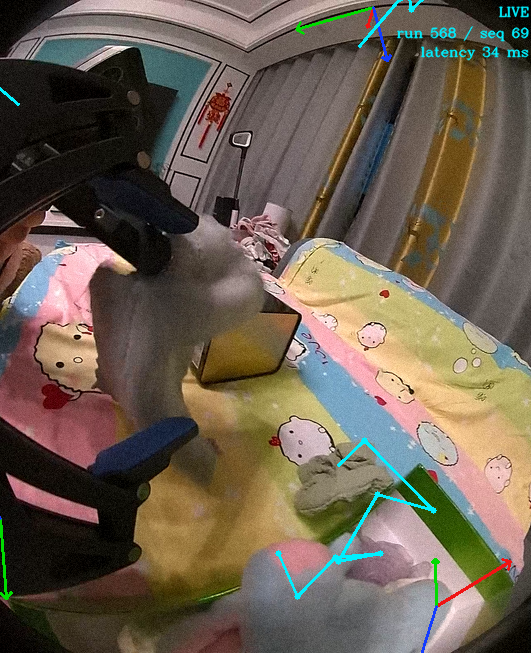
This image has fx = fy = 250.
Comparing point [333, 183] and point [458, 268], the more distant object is point [333, 183].
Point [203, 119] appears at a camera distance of 1813 millimeters.
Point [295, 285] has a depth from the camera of 748 millimeters.
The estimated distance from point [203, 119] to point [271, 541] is 2868 millimeters.
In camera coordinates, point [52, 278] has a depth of 297 millimeters.
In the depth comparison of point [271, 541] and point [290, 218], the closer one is point [271, 541].
